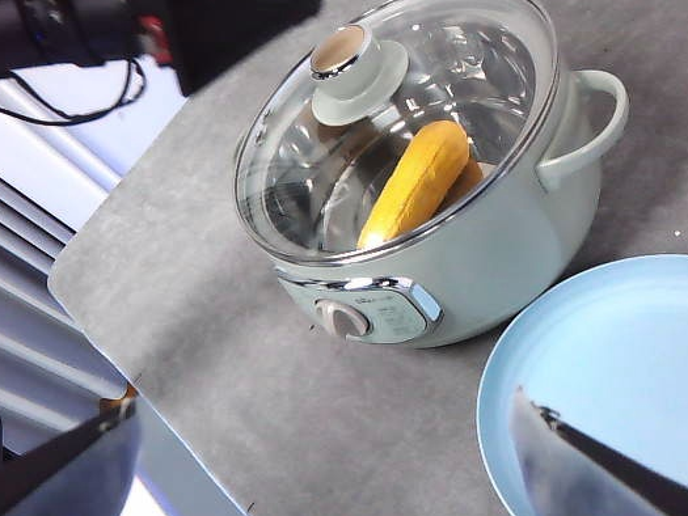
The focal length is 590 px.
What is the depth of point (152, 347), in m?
0.623
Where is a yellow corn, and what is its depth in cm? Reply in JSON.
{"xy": [414, 185], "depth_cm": 42.6}
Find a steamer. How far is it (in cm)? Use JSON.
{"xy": [477, 265], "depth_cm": 36.1}
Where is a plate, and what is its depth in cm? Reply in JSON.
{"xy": [634, 369], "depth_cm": 36.2}
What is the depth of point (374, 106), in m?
0.373
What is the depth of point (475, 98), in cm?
45.8
